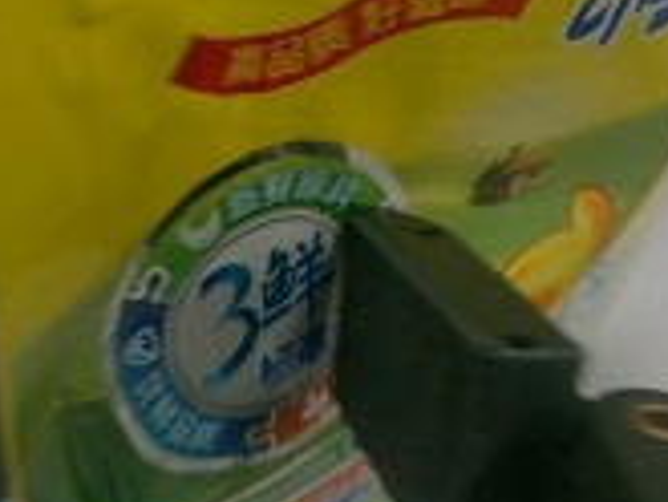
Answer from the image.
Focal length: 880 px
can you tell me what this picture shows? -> a close-up of a yellow and green plastic package with chinese writing and a round badge with a big 3 on it, partly blocked by a dark angular part in front.
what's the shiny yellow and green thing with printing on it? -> a printed plastic package
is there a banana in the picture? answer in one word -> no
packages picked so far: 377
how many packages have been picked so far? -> 377 packages
What's the depth to the spot at column 253, row 196, in mm? A rough figure will do. -> about 92 mm
From the camera, how far is the pouch located at column 321, row 123, in mm? A rough figure will do. -> about 95 mm
For this image, is the camera closer to the spot at column 548, row 232 or not, when compared with the spot at column 334, row 26? Yes or no? -> no
